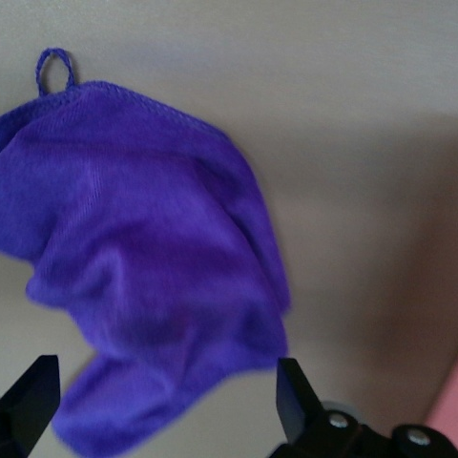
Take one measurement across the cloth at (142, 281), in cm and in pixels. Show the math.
Physical size ~ 20.5 cm
Opposite edges: (36, 74), (201, 395)
Size in the image = sqrt((201 - 36)**2 + (395 - 74)**2) = 361 px
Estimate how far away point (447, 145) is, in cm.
18.1
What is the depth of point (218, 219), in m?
0.18
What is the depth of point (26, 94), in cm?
17.8
